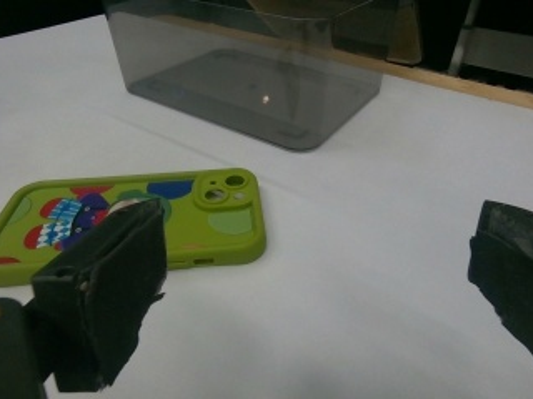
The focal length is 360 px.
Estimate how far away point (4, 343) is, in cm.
5.3
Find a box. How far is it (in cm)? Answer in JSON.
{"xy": [239, 62], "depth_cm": 26.8}
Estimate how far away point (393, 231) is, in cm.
22.0
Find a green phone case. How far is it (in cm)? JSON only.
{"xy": [54, 210], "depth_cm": 21.3}
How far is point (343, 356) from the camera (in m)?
0.160
